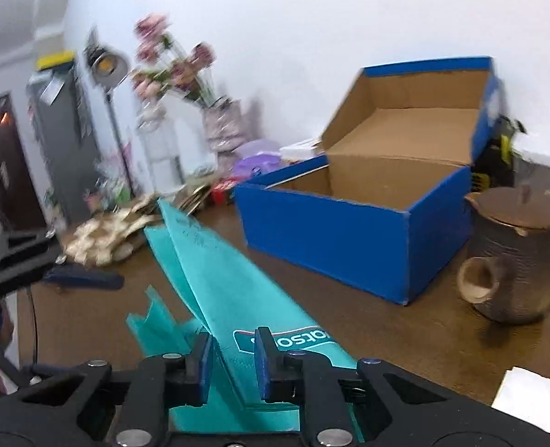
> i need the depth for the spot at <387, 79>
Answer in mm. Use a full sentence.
The spot at <387, 79> appears at a camera distance of 638 mm.
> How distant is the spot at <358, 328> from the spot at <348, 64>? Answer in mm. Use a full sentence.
From the spot at <348, 64> to the spot at <358, 328> it is 627 mm.
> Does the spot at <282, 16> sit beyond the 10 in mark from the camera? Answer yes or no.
Yes
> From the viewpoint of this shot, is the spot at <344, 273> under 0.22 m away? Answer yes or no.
No
